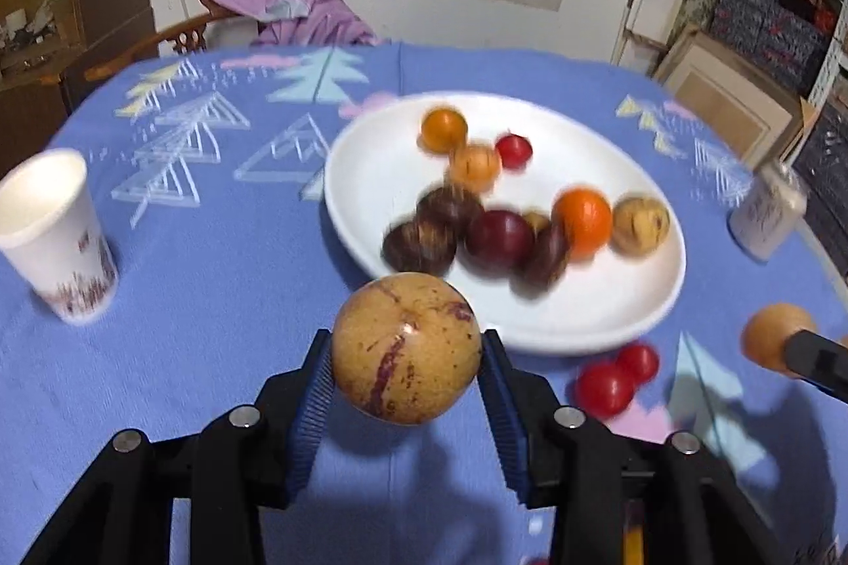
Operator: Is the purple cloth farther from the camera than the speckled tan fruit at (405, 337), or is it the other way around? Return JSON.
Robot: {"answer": "purple cloth"}
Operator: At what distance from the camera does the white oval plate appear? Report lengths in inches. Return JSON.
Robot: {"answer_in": 9}
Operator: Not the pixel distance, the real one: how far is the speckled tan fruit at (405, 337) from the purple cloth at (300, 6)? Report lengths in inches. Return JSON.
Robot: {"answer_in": 39}
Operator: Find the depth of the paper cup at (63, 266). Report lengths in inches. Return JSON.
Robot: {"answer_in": 6}
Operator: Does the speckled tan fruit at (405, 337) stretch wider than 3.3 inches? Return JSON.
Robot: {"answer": false}
